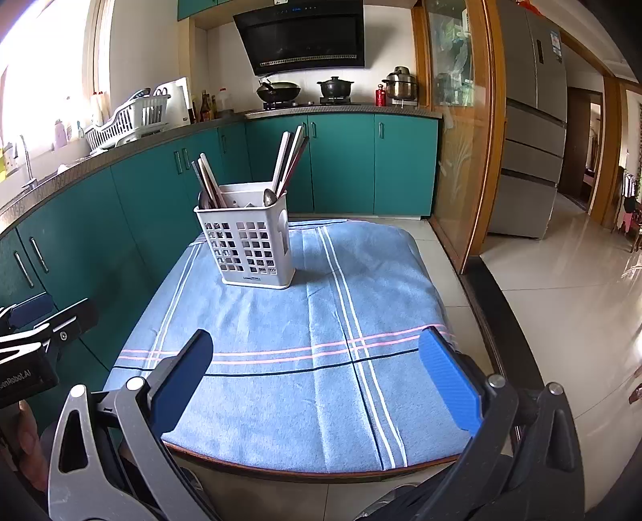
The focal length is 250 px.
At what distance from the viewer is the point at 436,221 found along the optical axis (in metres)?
1.558

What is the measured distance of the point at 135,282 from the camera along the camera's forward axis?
0.667 m

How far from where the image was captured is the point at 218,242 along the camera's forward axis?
0.392 m

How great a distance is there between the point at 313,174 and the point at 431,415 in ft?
5.174

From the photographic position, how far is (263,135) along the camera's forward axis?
1468 millimetres

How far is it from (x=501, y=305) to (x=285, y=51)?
2199 mm

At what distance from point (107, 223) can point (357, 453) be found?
2.670 ft

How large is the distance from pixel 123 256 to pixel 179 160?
1.564 ft

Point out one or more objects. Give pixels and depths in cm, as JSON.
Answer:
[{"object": "spoon", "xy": [269, 196], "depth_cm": 34.1}]

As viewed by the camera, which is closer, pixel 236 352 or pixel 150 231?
pixel 236 352

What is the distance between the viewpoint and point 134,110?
600mm

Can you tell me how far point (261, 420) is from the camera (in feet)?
0.780

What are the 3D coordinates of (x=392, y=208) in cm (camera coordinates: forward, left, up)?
(167.4, -53.3, 36.9)

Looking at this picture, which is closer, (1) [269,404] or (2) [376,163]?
(1) [269,404]

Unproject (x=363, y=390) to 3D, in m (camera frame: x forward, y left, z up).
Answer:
(0.265, -0.056, -0.157)

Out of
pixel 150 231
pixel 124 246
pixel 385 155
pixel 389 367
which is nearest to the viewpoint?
pixel 389 367

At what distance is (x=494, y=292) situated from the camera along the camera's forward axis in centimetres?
102.4

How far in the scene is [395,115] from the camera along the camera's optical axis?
4.242 ft
